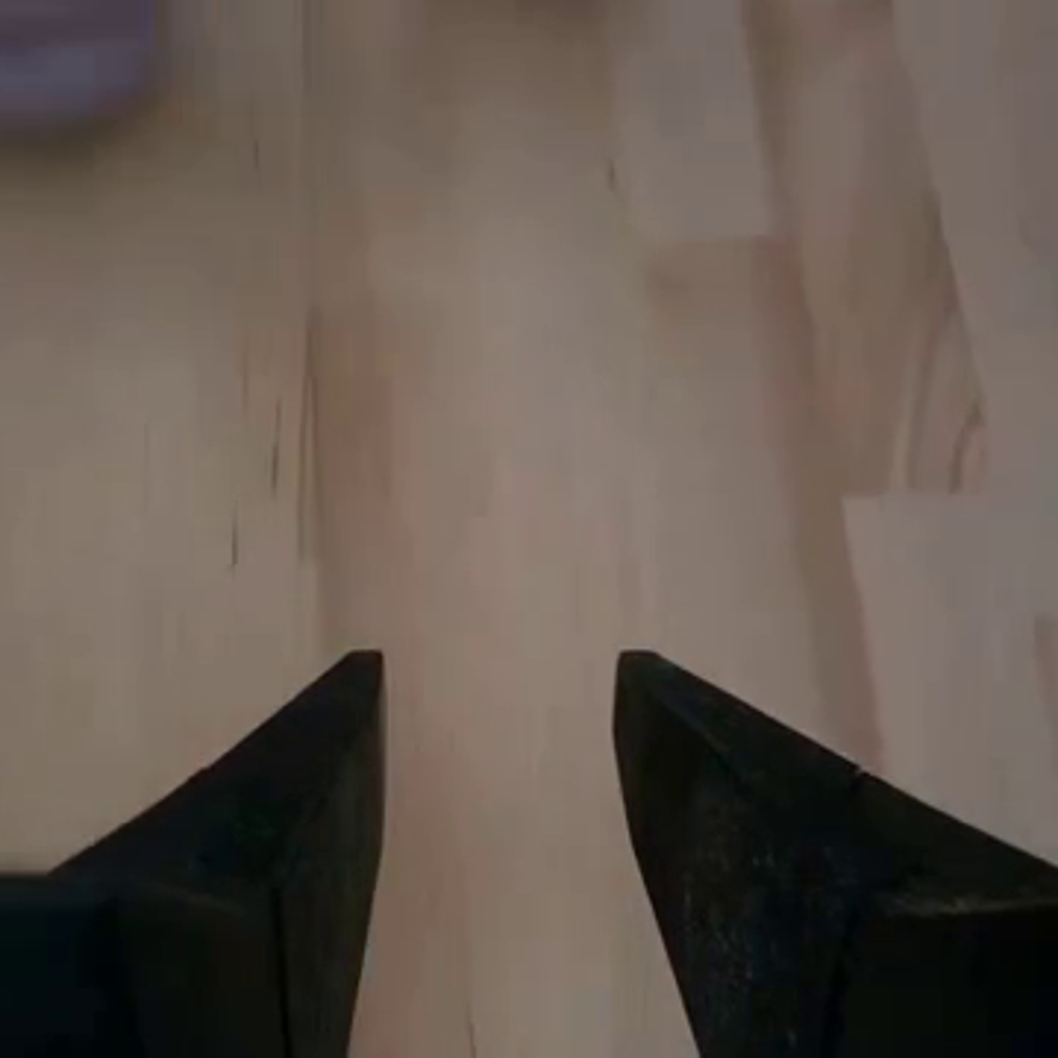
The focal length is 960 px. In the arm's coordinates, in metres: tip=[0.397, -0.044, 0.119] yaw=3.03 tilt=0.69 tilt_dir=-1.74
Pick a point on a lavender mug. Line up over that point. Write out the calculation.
Lavender mug: pixel (16, 60)
Where the gripper would land: (447, 792)
Error right in the picture ≈ -0.102 m
Error up in the picture ≈ 0.157 m
Picture right, in the arm's axes = (cos(yaw), sin(yaw)) = (cos(3.03), sin(3.03)) = (-0.994, 0.111)
Picture up, in the arm's axes = (-sin(yaw), cos(yaw)) = (-0.111, -0.994)
Move = error right × picture right + error up × picture up = -0.102 × (-0.994, 0.111) + 0.157 × (-0.111, -0.994) = (0.084, -0.167) m
Goal = tip + move = (0.397, -0.044) + (0.084, -0.167) = (0.481, -0.211) m
Distance to move = √(0.084² + (-0.167)²) = 0.187 m
Lined up before the move (within 0.02 m)? 0.187 ≥ 0.02, so no
